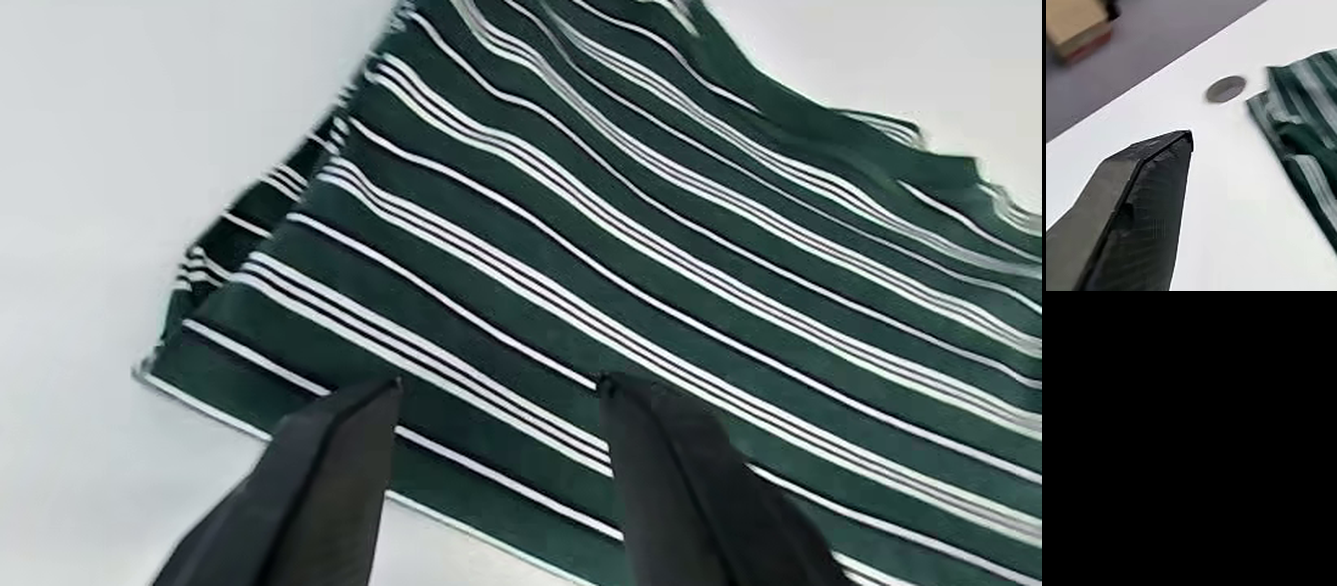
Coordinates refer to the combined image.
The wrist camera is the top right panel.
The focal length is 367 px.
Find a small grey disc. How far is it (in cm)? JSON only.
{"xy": [1227, 89], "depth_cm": 41.6}
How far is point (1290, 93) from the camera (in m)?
0.362
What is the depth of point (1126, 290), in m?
0.063
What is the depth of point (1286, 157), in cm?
30.3
